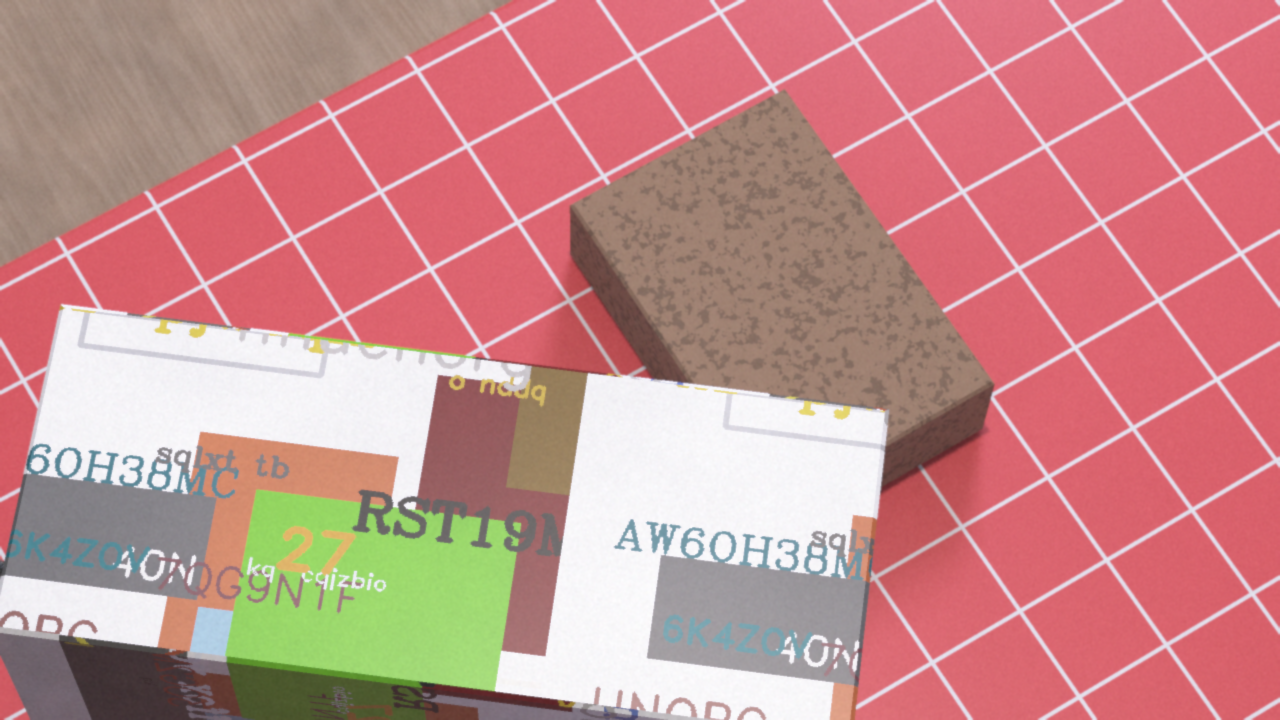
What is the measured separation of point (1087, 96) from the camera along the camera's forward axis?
0.880 m

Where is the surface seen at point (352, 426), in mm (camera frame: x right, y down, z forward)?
(-49, 11, 597)

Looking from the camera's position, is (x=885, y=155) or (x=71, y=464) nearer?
(x=71, y=464)

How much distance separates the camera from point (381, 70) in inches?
34.68

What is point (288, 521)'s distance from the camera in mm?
590

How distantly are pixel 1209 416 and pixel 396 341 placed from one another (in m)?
0.199

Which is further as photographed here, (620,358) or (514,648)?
(620,358)

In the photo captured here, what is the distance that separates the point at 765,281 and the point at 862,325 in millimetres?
25

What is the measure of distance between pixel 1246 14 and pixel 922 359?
145 millimetres

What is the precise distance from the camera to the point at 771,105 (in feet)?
2.772

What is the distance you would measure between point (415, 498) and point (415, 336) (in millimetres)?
260

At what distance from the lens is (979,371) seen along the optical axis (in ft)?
2.680

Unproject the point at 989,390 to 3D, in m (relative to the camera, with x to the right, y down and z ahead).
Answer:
(0.082, 0.007, 0.818)

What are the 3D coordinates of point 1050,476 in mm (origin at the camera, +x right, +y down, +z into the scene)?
(99, 28, 837)

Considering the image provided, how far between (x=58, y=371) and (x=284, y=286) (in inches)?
10.05

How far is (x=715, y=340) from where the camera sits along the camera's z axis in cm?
81.9

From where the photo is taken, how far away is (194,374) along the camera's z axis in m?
0.601

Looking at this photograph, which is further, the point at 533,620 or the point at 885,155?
the point at 885,155

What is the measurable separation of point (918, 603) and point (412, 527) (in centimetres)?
25.8

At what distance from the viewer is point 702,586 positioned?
58.7cm

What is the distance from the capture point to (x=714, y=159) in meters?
0.839
